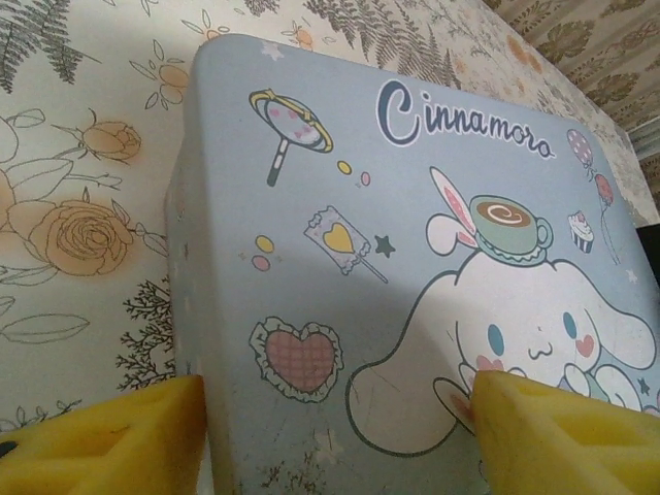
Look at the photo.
Is the lid at (413, 206) set back farther from the camera than the point at (21, 464)?
Answer:
Yes.
Guess how far the point at (123, 320) is from the lens. Say it as you would aloud.
Answer:
Thirteen centimetres.
Does the point at (253, 28) sit beyond the 10 centimetres mark from the camera?
Answer:
Yes.
Quick one: the point at (10, 370) or the point at (39, 434), which is farther out from the camera?
Answer:
The point at (10, 370).
How far from the point at (39, 434) is the lid at (413, 206)? Say it as you would aloud.
Answer:
Nine centimetres.
